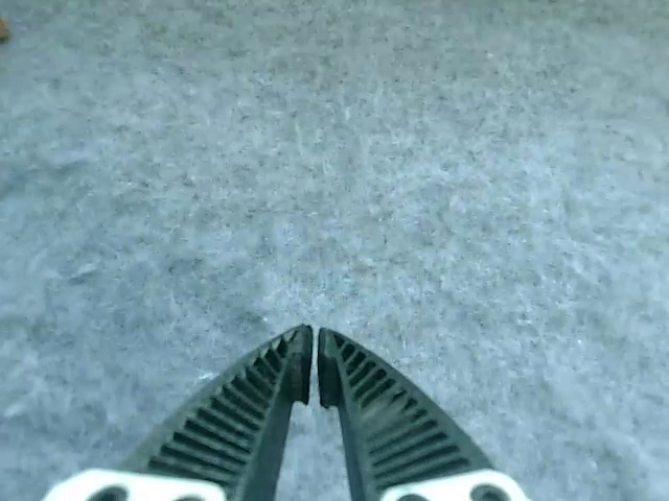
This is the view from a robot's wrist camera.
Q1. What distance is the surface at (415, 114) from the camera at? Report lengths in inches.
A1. 9.0

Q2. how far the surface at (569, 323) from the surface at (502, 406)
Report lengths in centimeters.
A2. 4.5

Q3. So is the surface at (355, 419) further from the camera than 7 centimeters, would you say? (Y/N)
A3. Y.

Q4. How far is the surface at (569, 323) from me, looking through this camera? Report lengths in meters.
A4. 0.186

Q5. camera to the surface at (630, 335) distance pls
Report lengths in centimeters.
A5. 18.6

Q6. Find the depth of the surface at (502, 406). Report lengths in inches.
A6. 6.7

